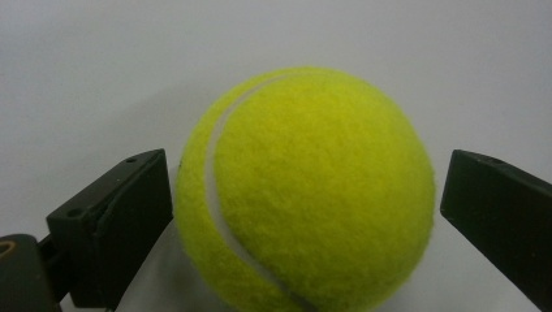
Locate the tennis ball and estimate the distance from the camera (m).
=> (303,189), 0.048 metres
